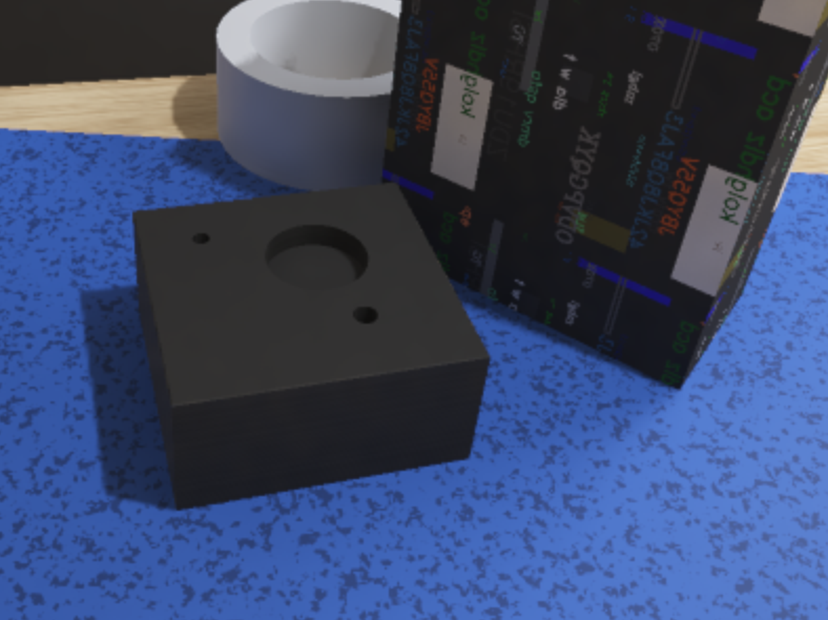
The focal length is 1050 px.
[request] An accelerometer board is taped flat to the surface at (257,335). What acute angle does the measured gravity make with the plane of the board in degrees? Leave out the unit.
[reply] 90
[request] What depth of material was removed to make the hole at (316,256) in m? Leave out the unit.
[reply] 0.009
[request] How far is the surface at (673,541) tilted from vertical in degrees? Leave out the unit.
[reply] 90
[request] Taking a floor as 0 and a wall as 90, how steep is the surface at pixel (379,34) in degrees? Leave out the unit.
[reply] 90
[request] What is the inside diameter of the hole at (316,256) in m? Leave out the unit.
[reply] 0.035
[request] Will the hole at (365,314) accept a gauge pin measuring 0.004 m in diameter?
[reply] Yes.
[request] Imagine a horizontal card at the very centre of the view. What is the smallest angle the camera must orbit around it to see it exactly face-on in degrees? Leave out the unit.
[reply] 48
